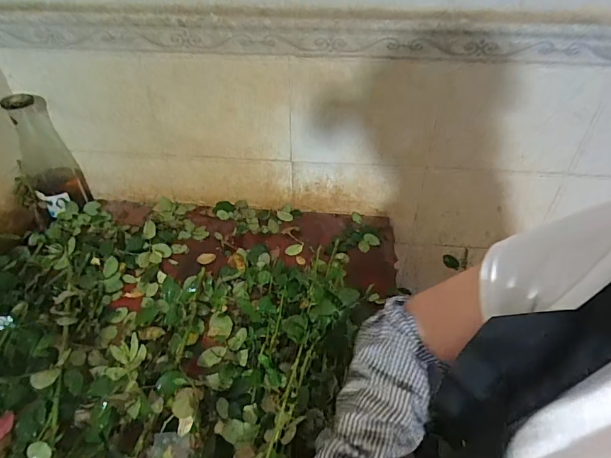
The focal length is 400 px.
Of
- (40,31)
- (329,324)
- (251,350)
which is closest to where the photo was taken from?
(329,324)

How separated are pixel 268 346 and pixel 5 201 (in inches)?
28.96

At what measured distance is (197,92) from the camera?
923 millimetres

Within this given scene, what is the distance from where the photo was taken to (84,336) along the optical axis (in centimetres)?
78.7

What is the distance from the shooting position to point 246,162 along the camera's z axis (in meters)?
1.047

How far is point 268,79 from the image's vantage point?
921 mm

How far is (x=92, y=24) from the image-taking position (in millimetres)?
834

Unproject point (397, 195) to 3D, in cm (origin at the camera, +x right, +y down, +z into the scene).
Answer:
(25.2, -9.2, 109.2)

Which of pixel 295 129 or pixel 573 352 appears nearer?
pixel 573 352

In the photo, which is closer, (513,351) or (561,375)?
(561,375)

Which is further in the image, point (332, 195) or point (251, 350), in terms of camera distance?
point (332, 195)

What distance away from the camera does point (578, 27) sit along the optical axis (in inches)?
31.25

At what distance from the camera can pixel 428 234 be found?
116.6 cm

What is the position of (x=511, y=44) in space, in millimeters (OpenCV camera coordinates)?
(418, -375, 817)

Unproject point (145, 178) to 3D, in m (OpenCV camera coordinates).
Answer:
(-0.441, -0.139, 1.104)

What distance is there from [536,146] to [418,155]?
277 millimetres

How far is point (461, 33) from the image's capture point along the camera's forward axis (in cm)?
83.9

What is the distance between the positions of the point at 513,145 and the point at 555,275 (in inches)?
32.88

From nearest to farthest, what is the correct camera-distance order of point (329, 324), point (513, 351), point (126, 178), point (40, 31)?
point (513, 351) < point (329, 324) < point (40, 31) < point (126, 178)

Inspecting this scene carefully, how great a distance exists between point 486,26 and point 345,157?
41.0 cm

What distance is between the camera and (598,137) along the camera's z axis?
3.102ft

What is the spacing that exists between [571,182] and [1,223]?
4.612 ft

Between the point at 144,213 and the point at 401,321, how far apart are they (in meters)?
0.895
